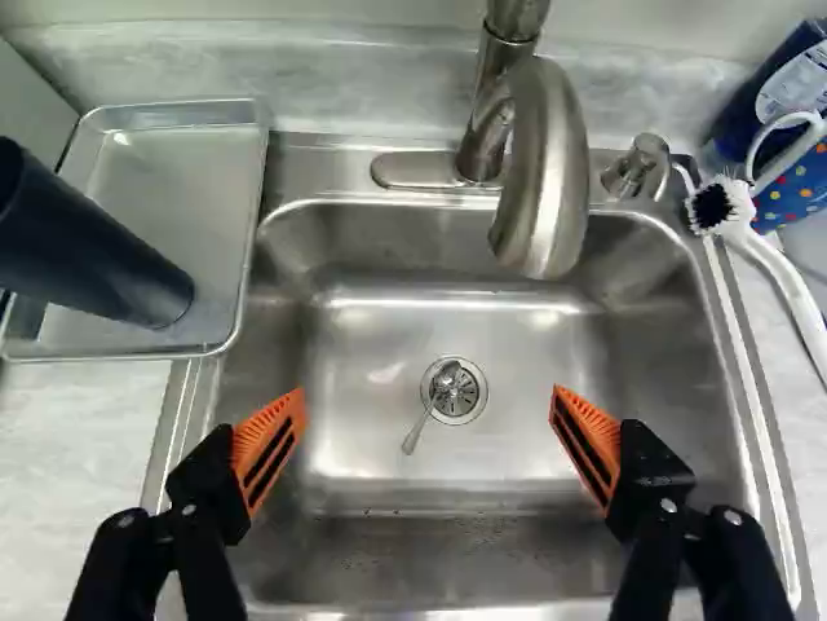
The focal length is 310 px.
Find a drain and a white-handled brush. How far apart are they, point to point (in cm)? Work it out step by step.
Drain: pixel (463, 401), depth ~ 51.6 cm
White-handled brush: pixel (721, 210), depth ~ 34.6 cm
Gap in the image plane ~ 37.9 cm
Depth gap = 51.6 - 34.6 = 17.0 cm
Distance = sqrt(gap in the image plane**2 + depth gap**2) = sqrt(37.9**2 + 17.0**2) = 41.5 cm
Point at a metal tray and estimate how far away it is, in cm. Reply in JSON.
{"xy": [173, 168], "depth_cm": 37.4}
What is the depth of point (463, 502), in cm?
45.6
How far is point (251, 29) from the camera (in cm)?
32.1
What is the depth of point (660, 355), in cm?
41.6
